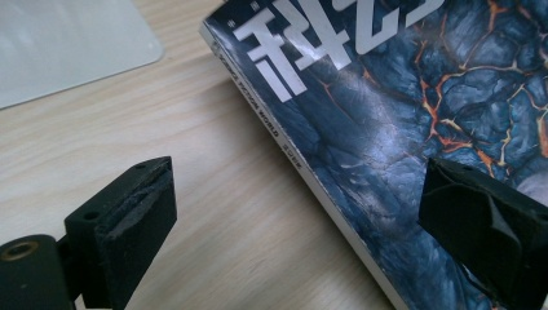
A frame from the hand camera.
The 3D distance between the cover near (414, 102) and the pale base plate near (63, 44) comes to 18.9cm.
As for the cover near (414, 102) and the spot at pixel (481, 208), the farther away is the cover near (414, 102).
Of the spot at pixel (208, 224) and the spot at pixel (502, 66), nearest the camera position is the spot at pixel (208, 224).
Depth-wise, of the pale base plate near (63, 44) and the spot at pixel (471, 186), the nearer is the spot at pixel (471, 186).
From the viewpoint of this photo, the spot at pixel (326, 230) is 13.6cm away.
